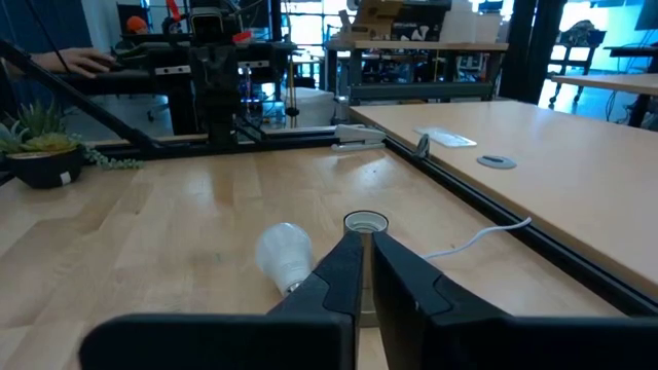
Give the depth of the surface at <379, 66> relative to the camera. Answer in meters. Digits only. 2.872
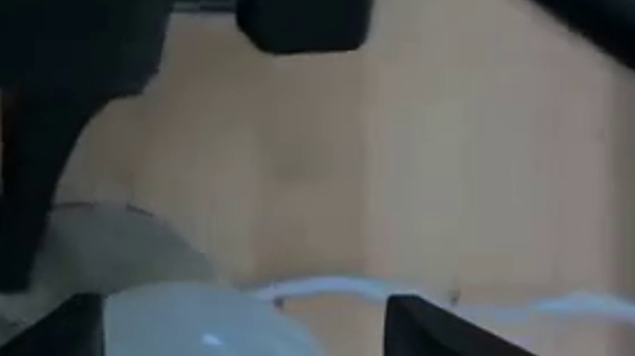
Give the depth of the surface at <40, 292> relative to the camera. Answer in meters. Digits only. 0.218
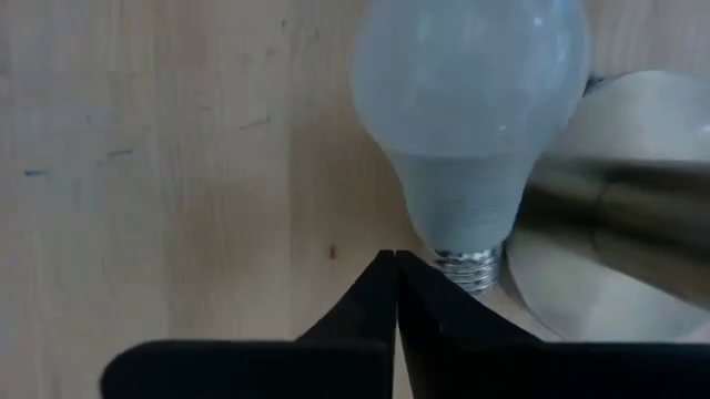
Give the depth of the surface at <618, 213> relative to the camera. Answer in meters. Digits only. 0.106
